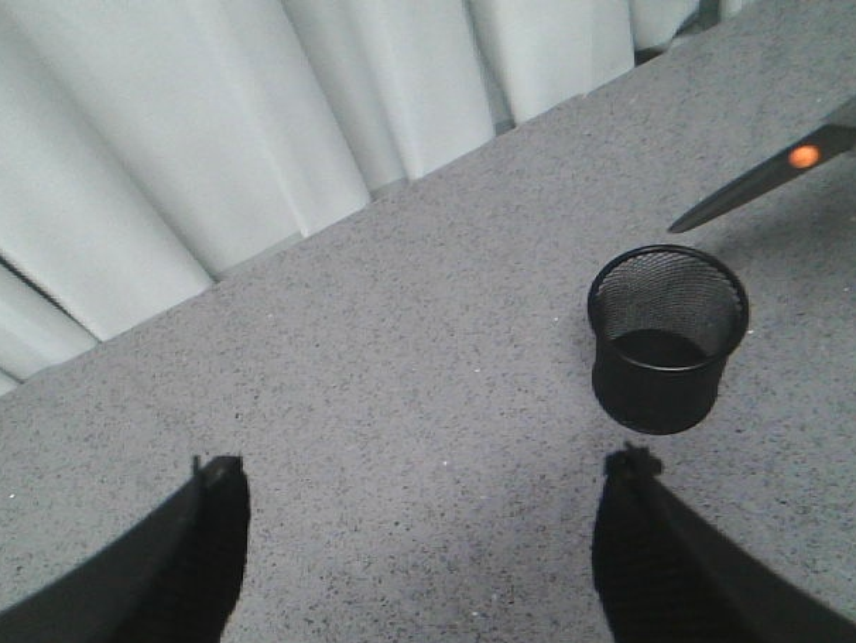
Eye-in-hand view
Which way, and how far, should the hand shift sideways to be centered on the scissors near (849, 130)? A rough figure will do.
right 19 centimeters
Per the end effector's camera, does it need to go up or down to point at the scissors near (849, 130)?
up
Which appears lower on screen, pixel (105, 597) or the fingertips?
pixel (105, 597)
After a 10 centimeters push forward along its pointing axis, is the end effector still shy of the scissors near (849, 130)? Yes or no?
yes
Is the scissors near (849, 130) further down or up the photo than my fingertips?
up
